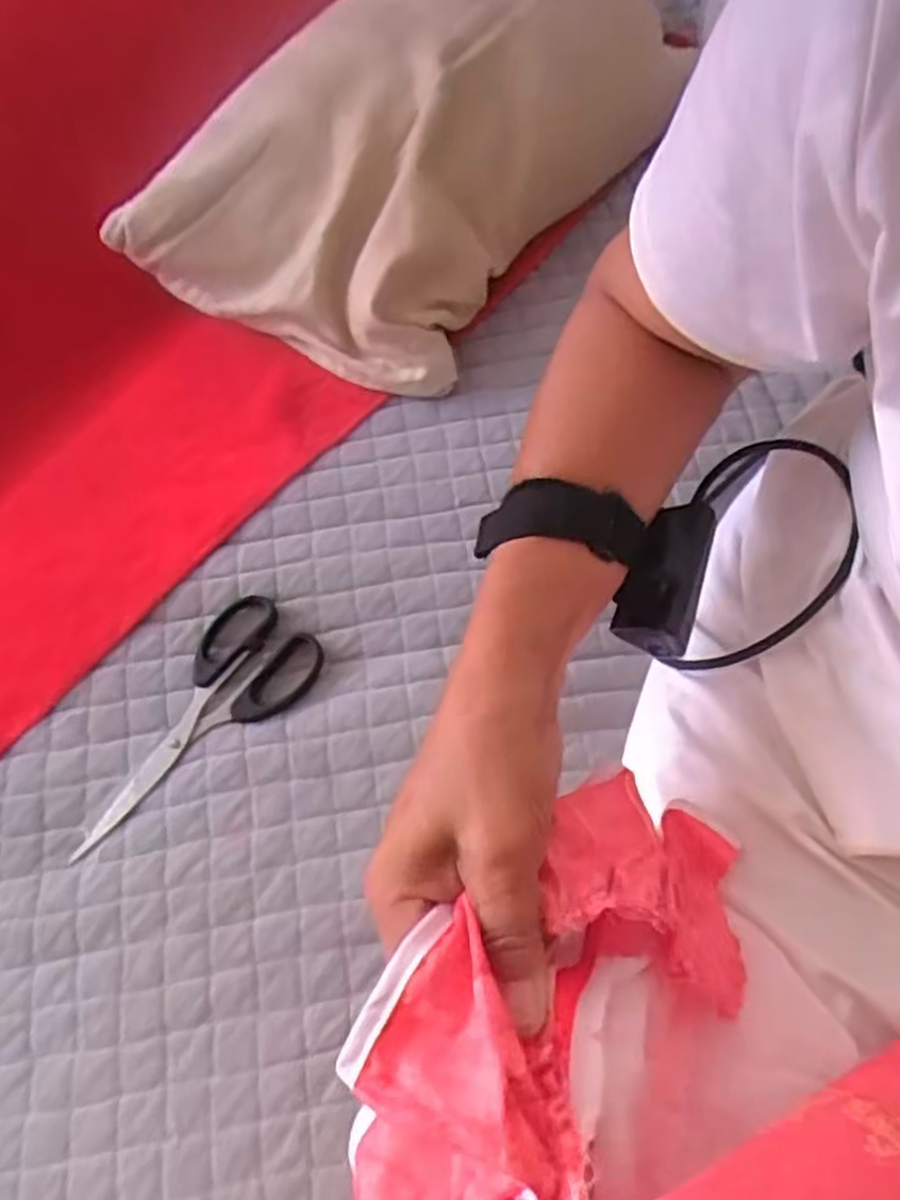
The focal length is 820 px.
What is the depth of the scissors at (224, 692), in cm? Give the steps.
Edges: (71, 863), (303, 632)
Physical size parallel to the image plane ≈ 18.2 cm
Apparent size = √((303 - 71)² + (863 - 632)²) = 327 px
Distance = focal length · physical size / apparent size = 820 · 18.2 / 327 = 45.6 cm
